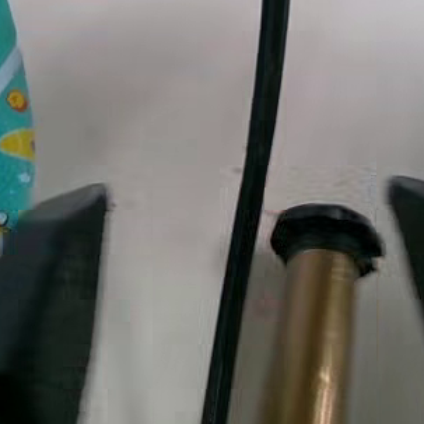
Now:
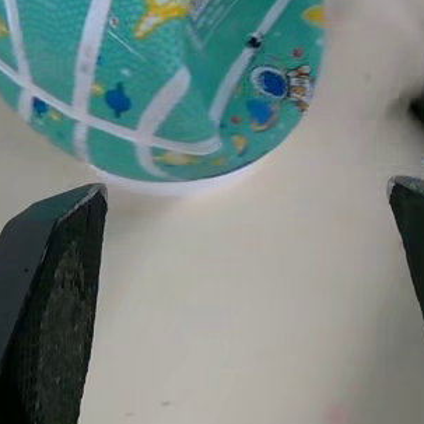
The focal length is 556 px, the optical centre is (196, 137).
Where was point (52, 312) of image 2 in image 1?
on the gripper
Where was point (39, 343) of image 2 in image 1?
on the gripper
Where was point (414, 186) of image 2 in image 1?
on the gripper
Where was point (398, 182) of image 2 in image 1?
on the gripper
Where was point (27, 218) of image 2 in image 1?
on the gripper
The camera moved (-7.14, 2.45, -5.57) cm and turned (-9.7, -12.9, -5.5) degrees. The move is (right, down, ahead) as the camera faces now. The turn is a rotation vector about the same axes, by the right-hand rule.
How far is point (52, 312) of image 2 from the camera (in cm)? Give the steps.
Same point in image 1: it moves with the camera, so can't triangulate
Depth by eye ≈ 6.8 cm
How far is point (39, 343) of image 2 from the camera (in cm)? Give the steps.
Same point in image 1: it moves with the camera, so can't triangulate
Depth by eye ≈ 6.3 cm
